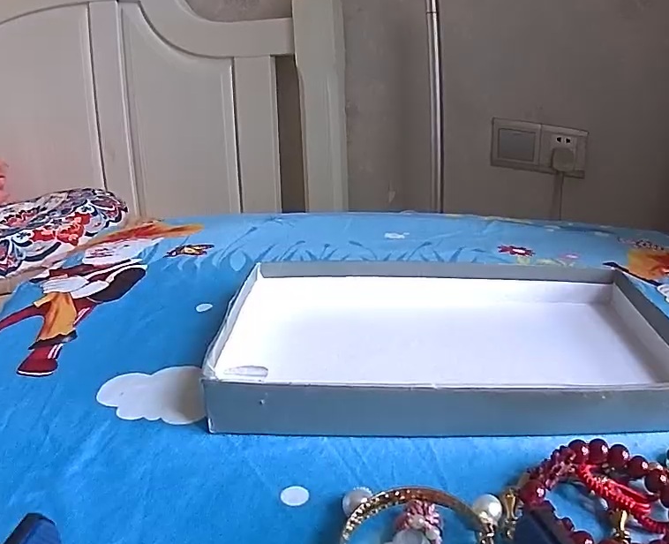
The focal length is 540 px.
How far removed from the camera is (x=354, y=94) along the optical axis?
0.967 metres

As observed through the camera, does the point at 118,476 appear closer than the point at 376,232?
Yes

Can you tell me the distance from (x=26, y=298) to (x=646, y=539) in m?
0.495

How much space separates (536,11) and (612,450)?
2.782 ft

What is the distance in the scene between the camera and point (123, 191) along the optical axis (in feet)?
3.583

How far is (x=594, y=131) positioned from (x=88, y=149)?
1004mm

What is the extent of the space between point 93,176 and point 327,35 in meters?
0.585

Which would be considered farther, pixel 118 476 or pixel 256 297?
pixel 256 297

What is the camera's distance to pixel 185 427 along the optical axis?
27.2 cm

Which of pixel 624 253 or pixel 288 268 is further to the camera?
pixel 624 253

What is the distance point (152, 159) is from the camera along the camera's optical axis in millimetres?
1052

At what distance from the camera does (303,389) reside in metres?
0.252

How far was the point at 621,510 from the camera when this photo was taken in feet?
0.642

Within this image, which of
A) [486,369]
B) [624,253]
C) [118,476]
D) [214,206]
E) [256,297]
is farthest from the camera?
[214,206]

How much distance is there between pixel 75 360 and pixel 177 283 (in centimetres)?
13.7

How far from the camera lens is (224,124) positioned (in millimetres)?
994

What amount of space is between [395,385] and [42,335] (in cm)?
28.7

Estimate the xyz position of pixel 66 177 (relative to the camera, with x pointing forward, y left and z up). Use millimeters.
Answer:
(1115, 593, 232)

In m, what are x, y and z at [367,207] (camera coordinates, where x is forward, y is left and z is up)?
(1.032, -0.063, 0.122)

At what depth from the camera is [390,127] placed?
971mm

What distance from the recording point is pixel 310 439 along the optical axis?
263 mm

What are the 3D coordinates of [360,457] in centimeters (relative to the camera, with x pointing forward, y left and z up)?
(24.9, -1.3, -8.8)

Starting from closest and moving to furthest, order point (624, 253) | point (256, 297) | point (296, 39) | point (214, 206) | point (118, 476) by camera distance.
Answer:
point (118, 476)
point (256, 297)
point (624, 253)
point (296, 39)
point (214, 206)
